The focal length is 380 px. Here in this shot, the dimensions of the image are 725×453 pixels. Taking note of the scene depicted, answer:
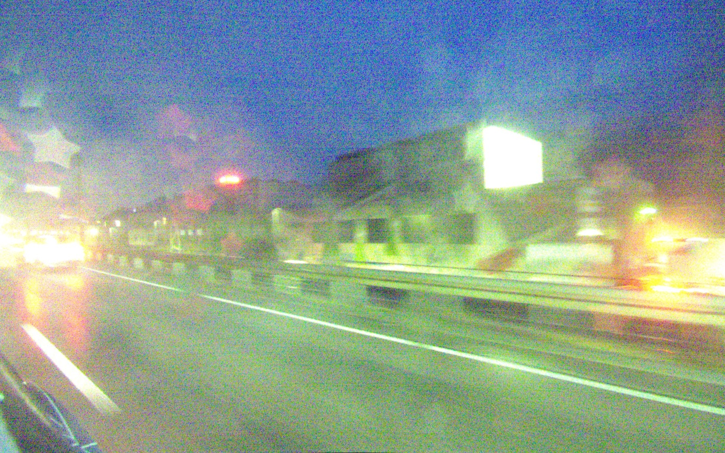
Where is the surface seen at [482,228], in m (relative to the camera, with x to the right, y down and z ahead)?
(10.27, 0.30, 30.86)

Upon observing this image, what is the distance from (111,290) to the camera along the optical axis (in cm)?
985

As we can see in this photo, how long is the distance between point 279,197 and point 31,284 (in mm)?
50408

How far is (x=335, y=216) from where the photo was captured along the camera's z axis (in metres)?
44.6

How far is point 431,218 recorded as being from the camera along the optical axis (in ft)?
113

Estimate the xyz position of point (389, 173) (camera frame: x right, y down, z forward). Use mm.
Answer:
(3290, -5114, 38238)

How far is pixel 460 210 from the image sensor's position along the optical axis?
106 ft

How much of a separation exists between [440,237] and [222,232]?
46.5 meters

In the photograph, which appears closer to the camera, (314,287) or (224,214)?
(314,287)

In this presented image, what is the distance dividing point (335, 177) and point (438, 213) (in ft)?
49.3

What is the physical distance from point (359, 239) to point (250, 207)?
25.7 meters

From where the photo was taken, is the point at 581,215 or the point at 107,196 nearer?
the point at 581,215

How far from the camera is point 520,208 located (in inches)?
1123

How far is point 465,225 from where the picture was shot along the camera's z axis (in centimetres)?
3222

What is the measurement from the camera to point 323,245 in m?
46.5

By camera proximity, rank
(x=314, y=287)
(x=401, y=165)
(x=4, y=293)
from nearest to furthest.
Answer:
1. (x=4, y=293)
2. (x=314, y=287)
3. (x=401, y=165)

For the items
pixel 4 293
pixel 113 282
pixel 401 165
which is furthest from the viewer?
pixel 401 165

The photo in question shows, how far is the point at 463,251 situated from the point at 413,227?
5.71 m

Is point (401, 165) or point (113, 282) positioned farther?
point (401, 165)

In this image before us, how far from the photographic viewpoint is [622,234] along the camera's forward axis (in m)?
33.4

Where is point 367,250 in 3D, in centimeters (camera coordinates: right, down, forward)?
(120, 262, 4065)

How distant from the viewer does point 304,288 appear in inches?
892

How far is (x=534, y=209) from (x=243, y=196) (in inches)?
1832
